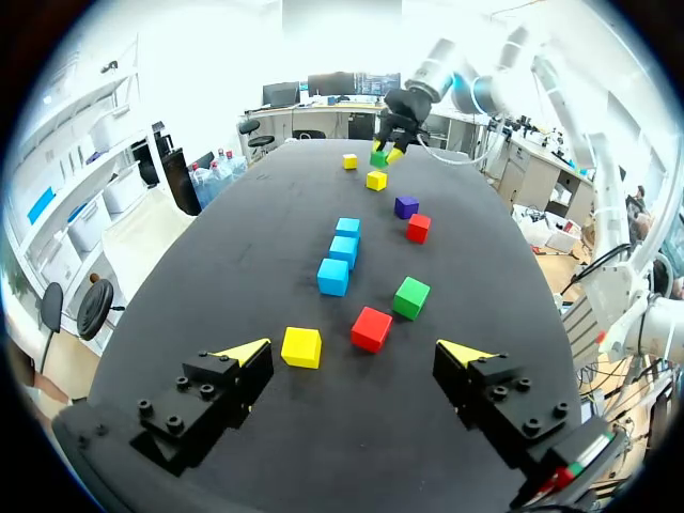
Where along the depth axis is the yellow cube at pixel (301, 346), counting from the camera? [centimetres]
I'd say 18.8 cm.

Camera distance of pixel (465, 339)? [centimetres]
The depth is 22.0 cm.

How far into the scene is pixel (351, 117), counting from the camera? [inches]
The camera is 87.4 in from pixel (351, 117).

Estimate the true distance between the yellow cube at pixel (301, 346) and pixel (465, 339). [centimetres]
My estimate is 17.6 cm.

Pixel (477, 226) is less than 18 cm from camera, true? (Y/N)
N

